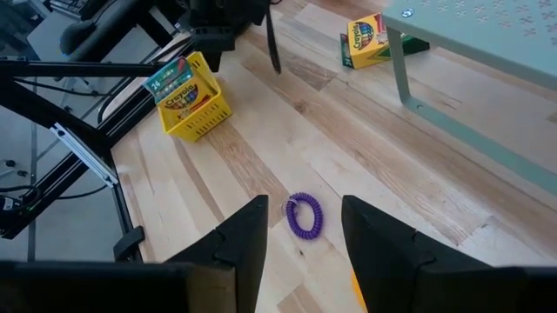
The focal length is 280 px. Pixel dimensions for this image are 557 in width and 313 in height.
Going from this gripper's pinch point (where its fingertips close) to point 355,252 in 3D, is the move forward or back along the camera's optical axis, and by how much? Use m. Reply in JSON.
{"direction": "back", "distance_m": 0.018}

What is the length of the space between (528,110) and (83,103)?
3.271 meters

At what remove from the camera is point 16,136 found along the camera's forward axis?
9.968 feet

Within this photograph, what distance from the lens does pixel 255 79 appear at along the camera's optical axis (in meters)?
0.501

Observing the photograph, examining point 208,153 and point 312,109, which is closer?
point 312,109

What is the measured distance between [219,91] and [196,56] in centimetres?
10.4

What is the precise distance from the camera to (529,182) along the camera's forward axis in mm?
260

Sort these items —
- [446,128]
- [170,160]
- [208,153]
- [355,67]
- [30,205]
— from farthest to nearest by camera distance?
[30,205]
[170,160]
[208,153]
[355,67]
[446,128]

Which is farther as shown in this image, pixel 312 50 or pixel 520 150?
pixel 312 50

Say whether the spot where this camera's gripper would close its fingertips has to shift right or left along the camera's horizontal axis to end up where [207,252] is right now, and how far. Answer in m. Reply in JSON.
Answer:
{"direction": "left", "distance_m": 0.026}

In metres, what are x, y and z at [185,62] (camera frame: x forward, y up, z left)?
(0.445, 0.152, 0.147)

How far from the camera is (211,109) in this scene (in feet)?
1.486

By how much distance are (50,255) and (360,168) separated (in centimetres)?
234.8

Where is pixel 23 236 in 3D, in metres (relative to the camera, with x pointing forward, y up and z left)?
(2.141, -0.598, 1.949)

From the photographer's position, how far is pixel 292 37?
0.510 m

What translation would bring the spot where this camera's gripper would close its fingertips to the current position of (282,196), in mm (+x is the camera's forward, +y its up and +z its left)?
(258, -31, 6)

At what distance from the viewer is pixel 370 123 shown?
1.180ft

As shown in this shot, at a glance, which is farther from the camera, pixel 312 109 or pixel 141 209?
pixel 141 209

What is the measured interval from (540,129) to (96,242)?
2.107m

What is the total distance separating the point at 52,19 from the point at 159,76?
1029 mm

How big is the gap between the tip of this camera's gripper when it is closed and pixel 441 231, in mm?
225

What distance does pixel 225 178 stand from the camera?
1.386 feet

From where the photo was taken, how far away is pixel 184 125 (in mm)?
448

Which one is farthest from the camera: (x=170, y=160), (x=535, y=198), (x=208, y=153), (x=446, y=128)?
(x=170, y=160)

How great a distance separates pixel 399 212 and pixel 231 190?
0.224 m

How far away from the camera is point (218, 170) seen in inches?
17.22

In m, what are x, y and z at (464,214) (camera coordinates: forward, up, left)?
(0.270, -0.054, -0.179)
